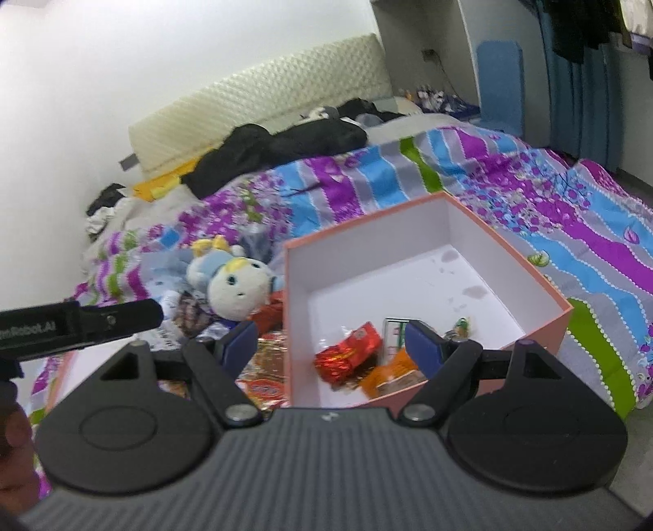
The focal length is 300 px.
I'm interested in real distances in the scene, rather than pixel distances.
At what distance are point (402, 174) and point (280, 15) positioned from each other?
1.66 m

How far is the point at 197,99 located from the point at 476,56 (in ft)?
5.91

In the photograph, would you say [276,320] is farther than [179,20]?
No

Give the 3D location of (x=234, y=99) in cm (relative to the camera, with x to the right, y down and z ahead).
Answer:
(-63.7, -100.8, 174.3)

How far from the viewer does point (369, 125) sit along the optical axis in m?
1.27

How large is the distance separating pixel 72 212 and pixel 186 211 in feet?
4.87

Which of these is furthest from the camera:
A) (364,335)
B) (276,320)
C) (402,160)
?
(402,160)

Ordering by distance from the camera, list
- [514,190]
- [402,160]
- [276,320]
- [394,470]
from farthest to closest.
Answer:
1. [402,160]
2. [514,190]
3. [276,320]
4. [394,470]

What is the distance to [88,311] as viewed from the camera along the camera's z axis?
11.0 cm

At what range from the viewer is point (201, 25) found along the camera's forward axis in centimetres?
146.0

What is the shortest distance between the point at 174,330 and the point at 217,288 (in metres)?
0.14

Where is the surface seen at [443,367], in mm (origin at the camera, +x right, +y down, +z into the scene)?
(31, 32, 75)

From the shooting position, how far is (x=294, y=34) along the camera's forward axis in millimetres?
1622

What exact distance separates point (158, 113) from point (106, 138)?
0.52 meters

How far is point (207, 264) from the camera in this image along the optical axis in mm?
579

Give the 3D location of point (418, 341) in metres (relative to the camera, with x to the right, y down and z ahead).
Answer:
(0.033, 0.034, 0.111)

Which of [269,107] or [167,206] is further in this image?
[269,107]

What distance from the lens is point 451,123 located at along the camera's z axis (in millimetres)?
1002

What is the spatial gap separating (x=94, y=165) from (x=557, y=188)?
2.72 m

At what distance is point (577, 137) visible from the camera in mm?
1554

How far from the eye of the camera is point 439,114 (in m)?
1.15

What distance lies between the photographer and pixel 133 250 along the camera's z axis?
2.835 ft

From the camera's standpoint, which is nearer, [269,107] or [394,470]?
[394,470]
